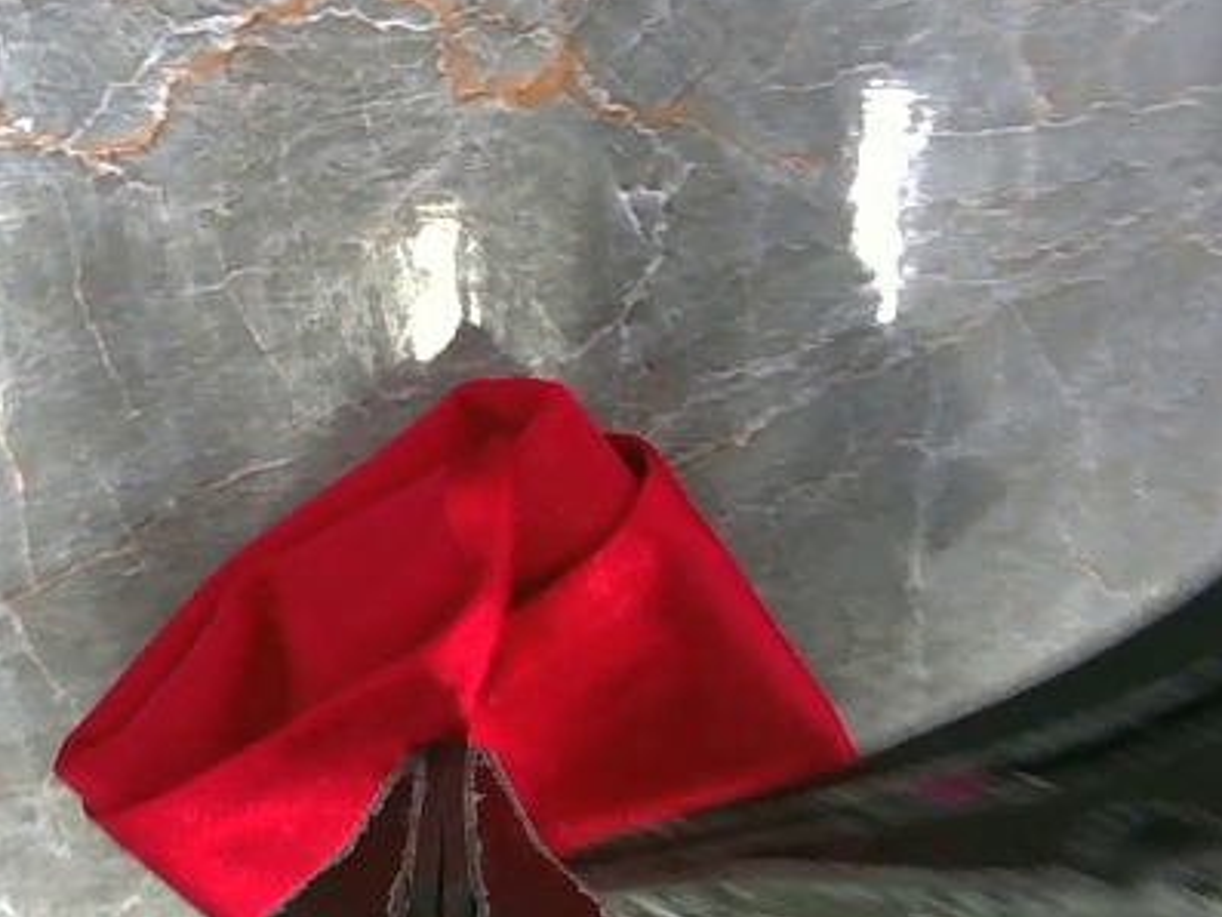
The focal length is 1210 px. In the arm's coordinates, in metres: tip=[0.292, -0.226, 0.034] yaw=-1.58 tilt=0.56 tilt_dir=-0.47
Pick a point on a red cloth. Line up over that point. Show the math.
Red cloth: at (512, 580)
Where the gripper would land: (401, 704)
Offset right in the image ≈ 0.011 m
Offset up in the image ≈ 0.023 m
Image right, in the arm's axes = (cos(yaw), sin(yaw)) = (cos(-1.58), sin(-1.58)) = (-0.009, -1.000)
Image up, in the arm's axes = (-sin(yaw), cos(yaw)) = (1.000, -0.009)
Move = offset right · image right + offset up · image up = 0.011 · (-0.009, -1.000) + 0.023 · (1.000, -0.009) = (0.023, -0.011) m
Target = tip + move = (0.292, -0.226) + (0.023, -0.011) = (0.315, -0.237) m
Length of the move = √(0.023² + (-0.011)²) = 0.025 m
Lined up to begin with (within 0.02 m)? 0.025 ≥ 0.02, so no
